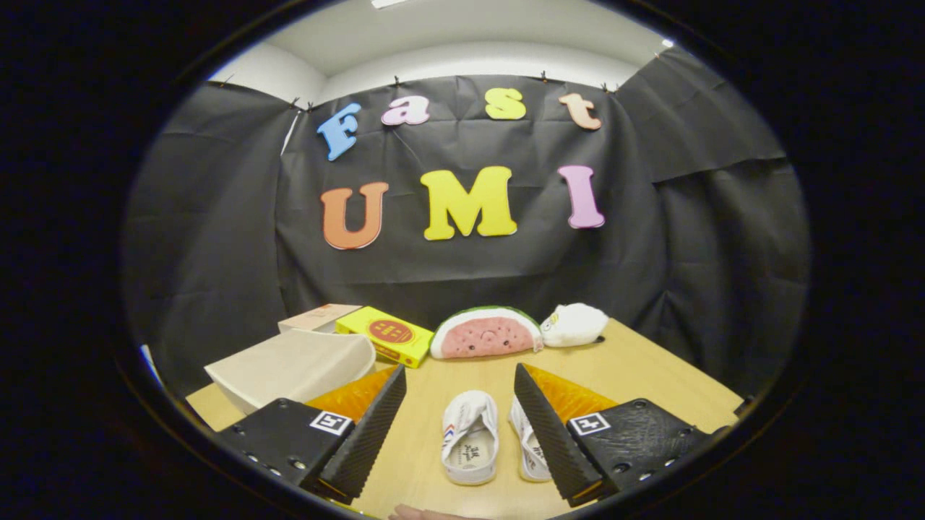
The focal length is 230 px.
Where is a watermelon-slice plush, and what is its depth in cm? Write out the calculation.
Pixel: (485, 334)
Opposite edges: (433, 337), (538, 327)
Apparent size = sqrt((538 - 433)**2 + (337 - 327)**2) = 105 px
Real size ~ 26.9 cm
Distance = focal length * real size / apparent size = 230 * 26.9 / 105 = 58.9 cm
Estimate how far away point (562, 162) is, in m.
0.831
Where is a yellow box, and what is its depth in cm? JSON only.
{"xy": [386, 334], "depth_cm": 58.1}
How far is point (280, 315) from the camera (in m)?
0.808
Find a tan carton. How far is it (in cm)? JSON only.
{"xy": [318, 316], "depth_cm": 59.8}
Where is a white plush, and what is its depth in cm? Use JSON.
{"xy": [574, 325], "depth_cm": 54.0}
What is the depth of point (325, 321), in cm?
56.1
